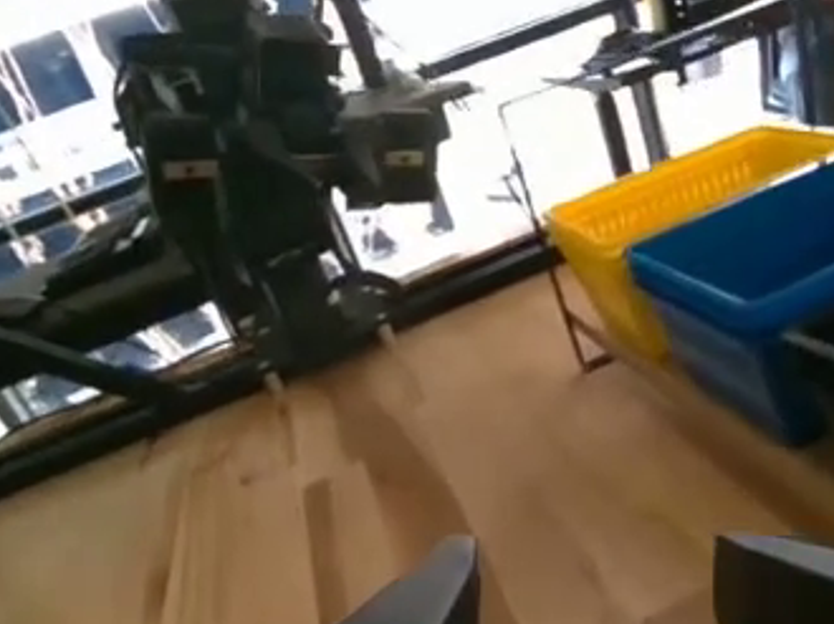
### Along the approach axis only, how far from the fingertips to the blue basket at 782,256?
Approximately 12.2 inches.

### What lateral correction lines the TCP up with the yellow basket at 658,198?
Right by 2.8 inches.

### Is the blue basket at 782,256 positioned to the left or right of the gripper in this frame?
Right.

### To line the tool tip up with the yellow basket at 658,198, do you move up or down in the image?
Up.

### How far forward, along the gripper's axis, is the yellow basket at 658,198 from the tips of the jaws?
Approximately 16.5 inches.

